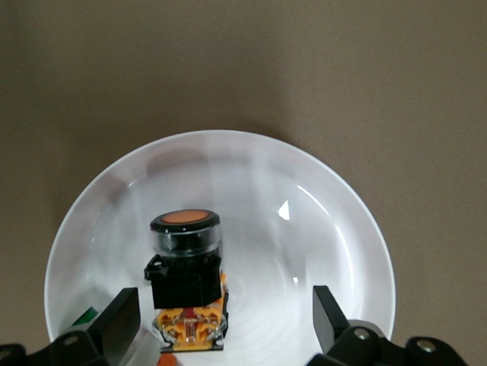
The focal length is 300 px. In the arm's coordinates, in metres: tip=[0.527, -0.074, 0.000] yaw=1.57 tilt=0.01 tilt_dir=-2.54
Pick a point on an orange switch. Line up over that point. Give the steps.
Orange switch: pixel (185, 286)
Spot straight below the gripper: (225, 291)
Error right in the image: about -0.018 m
Error up in the image: about 0.014 m
Image right, in the arm's axes = (cos(yaw), sin(yaw)) = (cos(1.57), sin(1.57)) = (0.001, 1.000)
Image up, in the arm's axes = (-sin(yaw), cos(yaw)) = (-1.000, 0.001)
Move = error right * image right + error up * image up = -0.018 * (0.001, 1.000) + 0.014 * (-1.000, 0.001) = (-0.014, -0.018) m
New position = tip + move = (0.527, -0.074) + (-0.014, -0.018) = (0.513, -0.092) m
Distance to move = sqrt((-0.014)^2 + (-0.018)^2) = 0.023 m
Lined up to begin with (within 0.02 m)? 0.023 >= 0.02, so no
